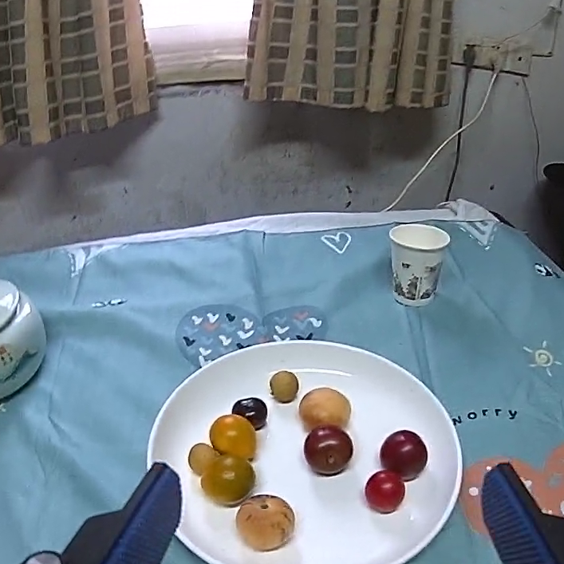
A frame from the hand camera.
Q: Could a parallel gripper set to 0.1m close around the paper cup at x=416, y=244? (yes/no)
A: Yes
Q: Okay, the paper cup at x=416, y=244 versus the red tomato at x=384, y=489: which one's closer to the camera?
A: Going with the red tomato.
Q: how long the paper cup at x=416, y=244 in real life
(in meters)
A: 0.098m end to end.
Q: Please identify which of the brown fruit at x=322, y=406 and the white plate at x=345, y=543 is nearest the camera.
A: Looks like the white plate.
